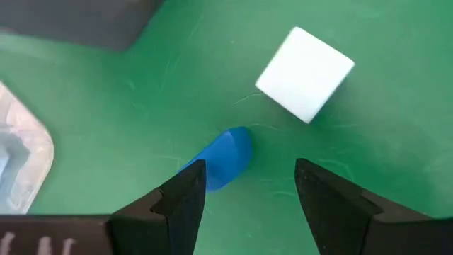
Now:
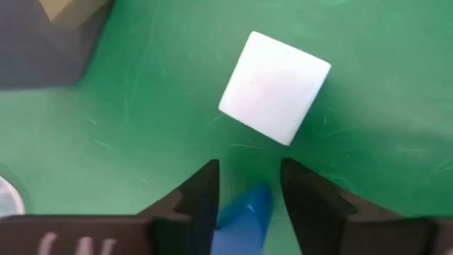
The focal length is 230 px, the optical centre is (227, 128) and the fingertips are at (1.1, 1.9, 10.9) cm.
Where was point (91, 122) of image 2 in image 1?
[130, 86]
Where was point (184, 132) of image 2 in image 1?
[214, 105]
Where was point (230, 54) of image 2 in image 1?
[269, 46]
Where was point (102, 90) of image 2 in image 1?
[147, 60]
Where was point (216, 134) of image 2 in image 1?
[241, 112]
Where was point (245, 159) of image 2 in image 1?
[262, 136]
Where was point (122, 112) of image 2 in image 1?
[161, 81]
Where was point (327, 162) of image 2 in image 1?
[334, 149]
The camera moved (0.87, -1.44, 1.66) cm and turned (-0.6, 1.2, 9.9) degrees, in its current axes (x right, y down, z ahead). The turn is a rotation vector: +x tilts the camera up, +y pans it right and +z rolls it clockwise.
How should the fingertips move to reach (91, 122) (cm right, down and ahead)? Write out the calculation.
In image 1: (130, 86)
Lens distortion: small
Corrected for the turn = (130, 86) rotated by (0.6, -1.2, -9.9) degrees = (118, 101)
Disparity in x = 118 − 91 = 27 px
Pixels from centre = 118 − 227 = -109 px
Depth = (focal length × move right − pixels from centre × move ahead) ÷ disparity = (230 × 0.87 − (-109) × 1.66) ÷ 27 = (200.1 − (-180.94)) ÷ 27 = 381.04 ÷ 27 = 14.1 cm
Right of the camera = (x − centre x) × depth ÷ focal length = (91 − 227) × 14.1 ÷ 230 = -8.3 cm
Down from the camera = (y − centre y) × depth ÷ focal length = (122 − 128) × 14.1 ÷ 230 = -0.4 cm
Offset = (right, down, depth) − fingertips = (-8.3, -0.4, 14.1) − (1.1, 1.9, 10.9) = (-9.4, -2.3, 3.2) cm
Is that point where the fingertips would close? no
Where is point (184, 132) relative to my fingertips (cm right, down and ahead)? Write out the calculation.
In image 1: (214, 105)
Lens distortion: small
Corrected for the turn = (214, 105) rotated by (0.6, -1.2, -9.9) degrees = (205, 106)
Disparity in y = 106 − 132 = -26 px
Pixels from centre = 106 − 128 = -22 px
Depth = (focal length × move down − pixels from centre × move ahead) ÷ disparity = (230 × (-1.44) − (-22) × 1.66) ÷ (-26) = (-331.2 − (-36.52)) ÷ (-26) = -294.68 ÷ (-26) = 11.3 cm
Right of the camera = (x − centre x) × depth ÷ focal length = (184 − 227) × 11.3 ÷ 230 = -2.1 cm
Down from the camera = (y − centre y) × depth ÷ focal length = (132 − 128) × 11.3 ÷ 230 = 0.2 cm
Offset = (right, down, depth) − fingertips = (-2.1, 0.2, 11.3) − (1.1, 1.9, 10.9) = (-3.2, -1.7, 0.4) cm
Is that point where the fingertips would close? maybe
